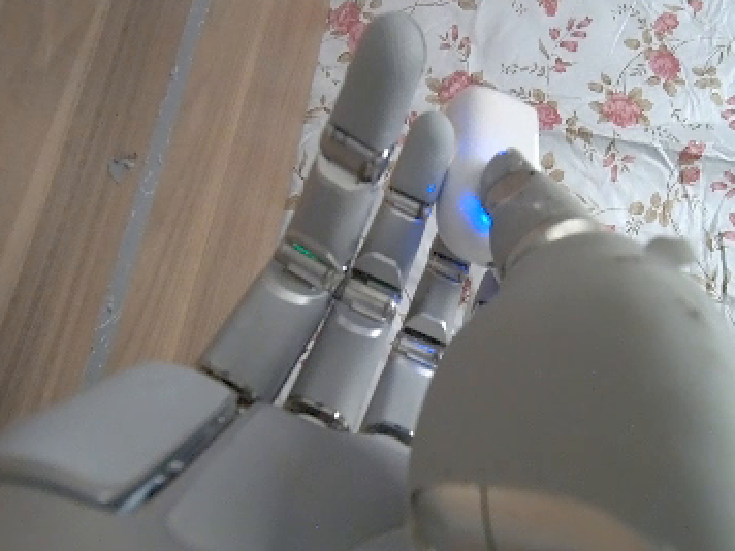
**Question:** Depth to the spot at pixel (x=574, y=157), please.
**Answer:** about 0.644 metres

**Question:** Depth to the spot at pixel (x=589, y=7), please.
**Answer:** about 0.707 metres

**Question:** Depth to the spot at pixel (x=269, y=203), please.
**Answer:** about 0.582 metres

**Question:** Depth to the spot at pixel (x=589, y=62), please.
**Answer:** about 0.681 metres

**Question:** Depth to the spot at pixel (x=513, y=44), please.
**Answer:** about 0.698 metres

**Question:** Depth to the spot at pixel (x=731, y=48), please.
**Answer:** about 0.669 metres

